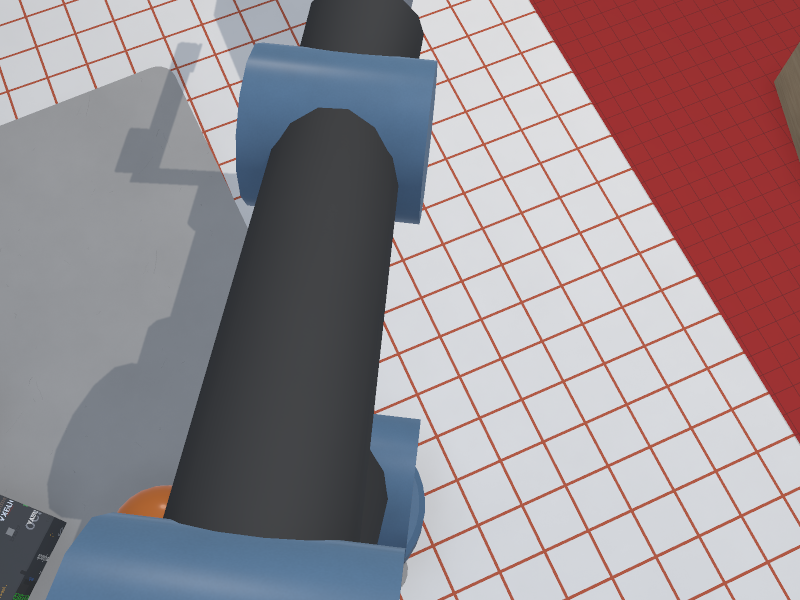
Report the depth value at the point at (682, 77). Give it in centimetres.
Answer: 188.8 cm.
What distance separates the point at (179, 552) from the camera? Give it in centimetres.
Answer: 25.0 cm.
Please compute the straight-line distance between the point at (236, 252) and the point at (246, 246). Give it in centimetres.
Answer: 35.0 cm.
quick q: the point at (24, 511) under 30 cm from the cam? Write 1 for yes and 0 for no.
Answer: 0
What distance is the point at (158, 495) from the camera at? Give it in centimetres.
Answer: 59.5 cm.
distance from camera to the point at (100, 429)? Give it in centimetres.
Answer: 66.8 cm.
Kindly provide the distance between the point at (100, 429) and the point at (682, 77). Give it in centimetres.
Answer: 155.3 cm.
